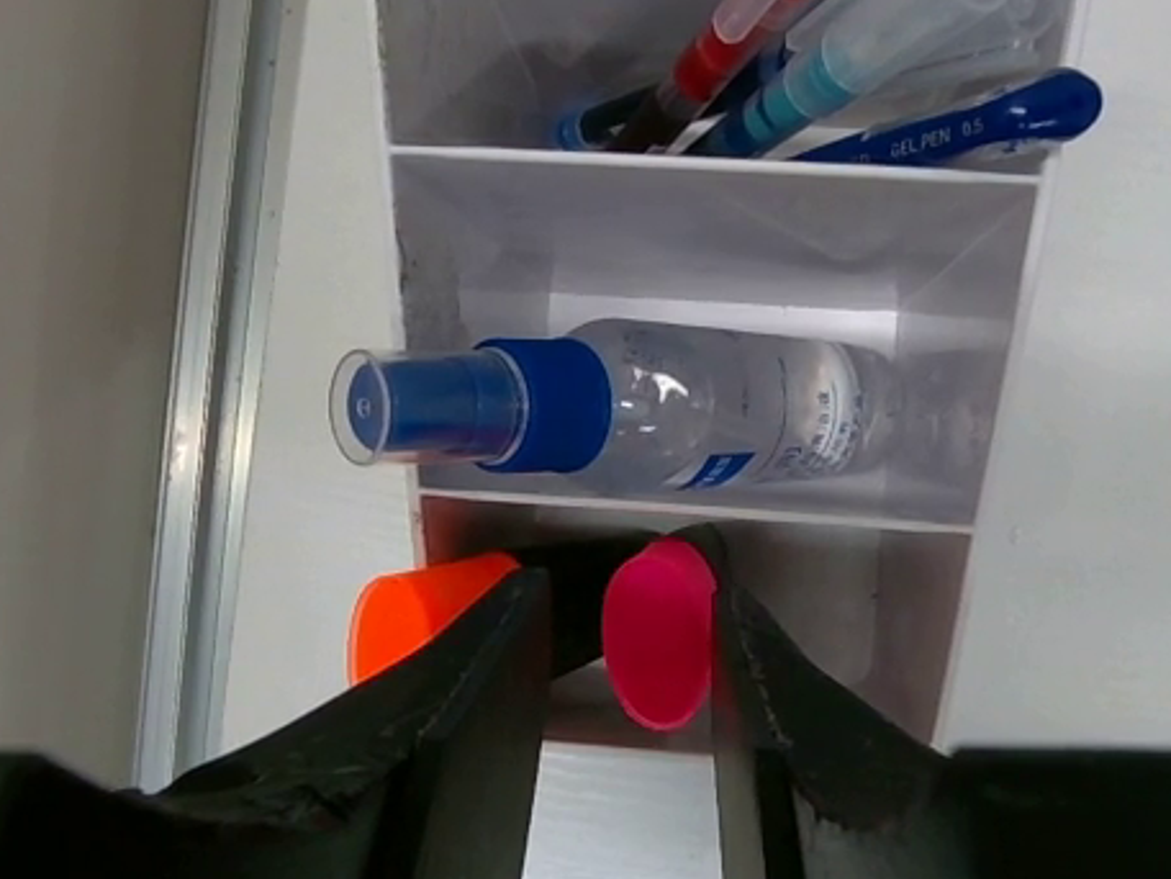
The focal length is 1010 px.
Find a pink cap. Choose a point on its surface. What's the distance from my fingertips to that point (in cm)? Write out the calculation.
Where the fingertips would meet: at (624, 603), depth ≈ 14.9 cm
Pink cap: at (656, 602), depth ≈ 15.5 cm
Forward = object depth - fingertip depth = 15.5 - 14.9 = 0.6 cm
Right of the fingertips ≈ 0.5 cm
Down from the fingertips ≈ 0.1 cm
Distance = sqrt(forward^2 + right^2 + down^2) = sqrt(0.6^2 + 0.5^2 + 0.1^2) = 0.8 cm
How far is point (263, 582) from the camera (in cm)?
26.5
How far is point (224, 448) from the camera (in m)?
0.281
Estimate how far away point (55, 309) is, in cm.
27.0
